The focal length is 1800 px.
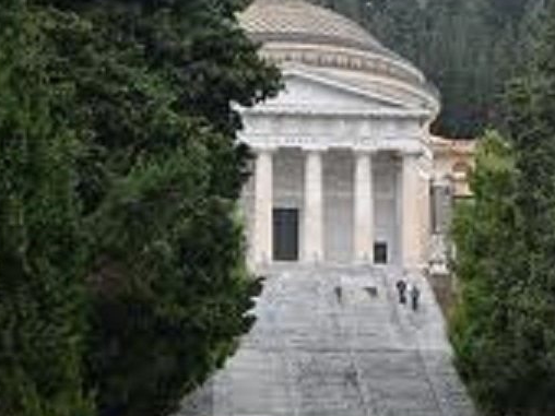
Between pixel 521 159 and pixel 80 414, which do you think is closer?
pixel 80 414

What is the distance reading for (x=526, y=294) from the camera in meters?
29.3

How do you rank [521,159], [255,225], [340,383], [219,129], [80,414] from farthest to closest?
1. [255,225]
2. [340,383]
3. [521,159]
4. [219,129]
5. [80,414]

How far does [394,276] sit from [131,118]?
4457cm

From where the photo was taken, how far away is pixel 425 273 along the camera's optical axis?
63.0 metres

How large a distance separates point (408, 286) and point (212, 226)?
40922 mm

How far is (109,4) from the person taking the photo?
17527 mm

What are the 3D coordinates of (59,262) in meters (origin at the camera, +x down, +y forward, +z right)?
(0.39, 12.96, -1.57)

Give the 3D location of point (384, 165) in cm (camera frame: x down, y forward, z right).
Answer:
(-174, 7376, 436)

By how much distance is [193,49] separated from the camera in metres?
18.6

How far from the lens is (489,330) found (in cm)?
3547

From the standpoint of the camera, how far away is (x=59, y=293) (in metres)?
12.6

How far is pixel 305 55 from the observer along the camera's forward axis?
7549 cm

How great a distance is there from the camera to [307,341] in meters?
50.0

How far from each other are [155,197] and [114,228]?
53 cm

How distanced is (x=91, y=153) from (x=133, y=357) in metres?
1.91

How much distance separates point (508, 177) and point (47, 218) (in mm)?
25204

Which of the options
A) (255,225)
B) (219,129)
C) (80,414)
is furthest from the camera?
(255,225)

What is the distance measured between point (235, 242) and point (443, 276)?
44.4 m

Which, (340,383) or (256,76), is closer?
(256,76)

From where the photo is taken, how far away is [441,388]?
45124 mm

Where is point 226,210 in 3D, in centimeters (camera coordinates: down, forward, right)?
(2, 1817, -51)

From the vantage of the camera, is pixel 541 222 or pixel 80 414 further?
pixel 541 222
